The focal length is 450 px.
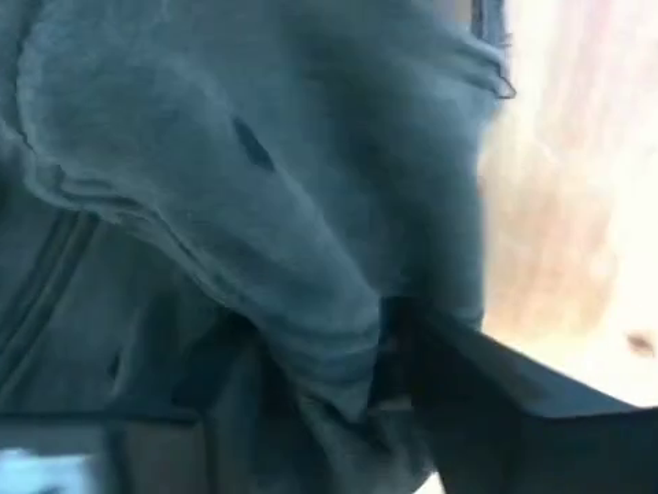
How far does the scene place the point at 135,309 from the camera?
11.3 centimetres

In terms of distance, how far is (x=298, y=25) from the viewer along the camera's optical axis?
93 mm

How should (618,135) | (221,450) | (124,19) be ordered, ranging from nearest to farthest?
(221,450) < (124,19) < (618,135)

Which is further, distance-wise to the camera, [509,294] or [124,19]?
[509,294]

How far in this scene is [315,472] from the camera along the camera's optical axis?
0.104 m

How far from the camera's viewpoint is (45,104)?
8.7cm

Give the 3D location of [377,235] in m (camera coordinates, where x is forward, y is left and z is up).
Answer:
(0.104, -0.011, 0.003)

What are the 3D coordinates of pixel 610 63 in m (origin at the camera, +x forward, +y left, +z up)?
(0.103, -0.063, 0.041)

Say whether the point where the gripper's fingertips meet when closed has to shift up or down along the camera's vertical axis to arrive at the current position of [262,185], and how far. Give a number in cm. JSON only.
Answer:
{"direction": "up", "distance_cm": 3.2}

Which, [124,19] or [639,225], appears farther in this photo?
[639,225]

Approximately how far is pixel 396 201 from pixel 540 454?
0.060 metres

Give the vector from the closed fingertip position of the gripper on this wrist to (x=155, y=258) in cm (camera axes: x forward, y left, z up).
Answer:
(0.3, 4.8, 1.6)

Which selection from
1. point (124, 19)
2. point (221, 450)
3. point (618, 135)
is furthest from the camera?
point (618, 135)

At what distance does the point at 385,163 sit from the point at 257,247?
35 mm

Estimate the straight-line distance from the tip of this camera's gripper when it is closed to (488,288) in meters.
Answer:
0.041

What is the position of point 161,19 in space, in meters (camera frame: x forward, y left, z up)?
(0.087, 0.034, 0.045)

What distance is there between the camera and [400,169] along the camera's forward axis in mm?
102

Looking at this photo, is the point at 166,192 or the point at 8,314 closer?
the point at 166,192

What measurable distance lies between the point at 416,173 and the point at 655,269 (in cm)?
6.3

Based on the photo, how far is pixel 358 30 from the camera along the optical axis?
3.75 inches

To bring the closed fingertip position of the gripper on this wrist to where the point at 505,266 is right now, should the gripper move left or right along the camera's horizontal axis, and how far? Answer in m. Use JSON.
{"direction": "right", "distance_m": 0.042}

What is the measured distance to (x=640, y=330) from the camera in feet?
0.374

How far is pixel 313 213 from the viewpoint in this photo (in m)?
0.096

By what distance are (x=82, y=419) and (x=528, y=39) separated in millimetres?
115

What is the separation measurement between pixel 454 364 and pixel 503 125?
62 millimetres

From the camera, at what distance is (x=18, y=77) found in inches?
3.38
